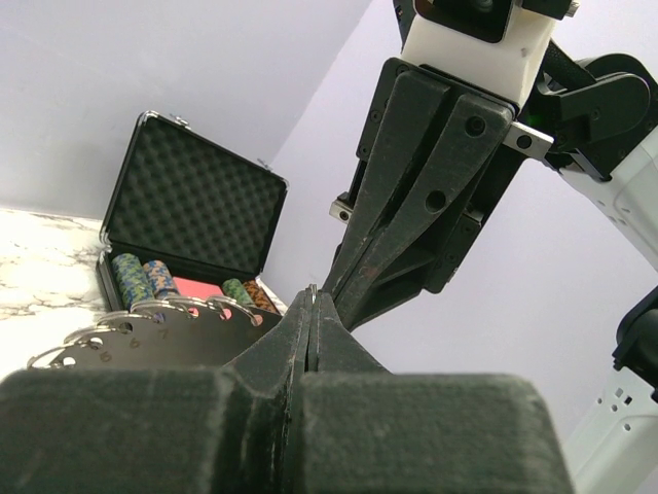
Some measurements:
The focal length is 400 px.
Of the two, the surface at (213, 477) and the surface at (532, 245), which one is farther back?
Answer:
surface at (532, 245)
Which sits closer to the camera, the surface at (352, 393) or the surface at (528, 249), in this frame?
Answer:
surface at (352, 393)
From the camera, how far is the surface at (111, 244) (inches)? Number only.
Answer:
22.9
Could you tell me how far apart the surface at (174, 450) and the surface at (111, 244) really are (inches)? Number only.
Answer:
24.9
what is distance of the surface at (249, 216) to the camera
Give it in inches. Number only.
Answer:
29.8
Depth to the surface at (174, 450), please. Give it in inches. Number only.
Answer:
1.2
How far would I have to move to get from the surface at (249, 216) to the surface at (528, 249) in a straight line (inches)? Number only.
Answer:
20.1
